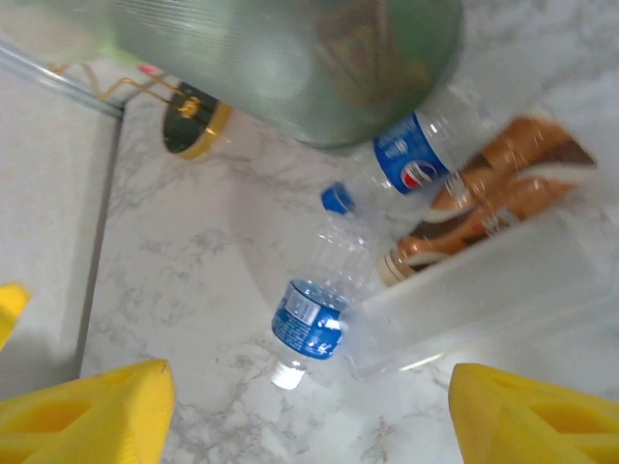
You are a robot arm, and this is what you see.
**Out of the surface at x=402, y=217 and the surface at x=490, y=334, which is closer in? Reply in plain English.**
From the camera's viewpoint, the closer of the surface at x=402, y=217 and the surface at x=490, y=334 is the surface at x=490, y=334.

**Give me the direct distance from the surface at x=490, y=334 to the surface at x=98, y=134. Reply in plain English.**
Measured in 3D, the distance from the surface at x=490, y=334 to the surface at x=98, y=134 is 851 millimetres.

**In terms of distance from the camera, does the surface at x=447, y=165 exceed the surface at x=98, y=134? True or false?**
False.

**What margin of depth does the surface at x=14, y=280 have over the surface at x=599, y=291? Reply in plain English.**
The distance from the camera to the surface at x=14, y=280 exceeds that to the surface at x=599, y=291 by 414 millimetres.

